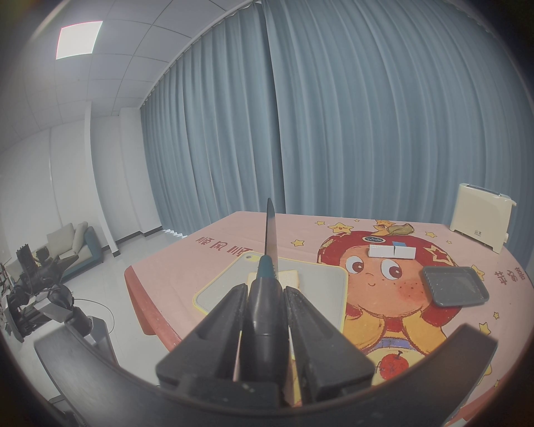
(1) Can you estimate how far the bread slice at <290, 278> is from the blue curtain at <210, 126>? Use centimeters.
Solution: 164.4 cm
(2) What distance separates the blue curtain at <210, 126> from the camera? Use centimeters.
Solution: 134.5 cm
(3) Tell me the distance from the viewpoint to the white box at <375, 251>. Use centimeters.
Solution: 28.1 cm
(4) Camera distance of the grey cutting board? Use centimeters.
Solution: 23.5 cm
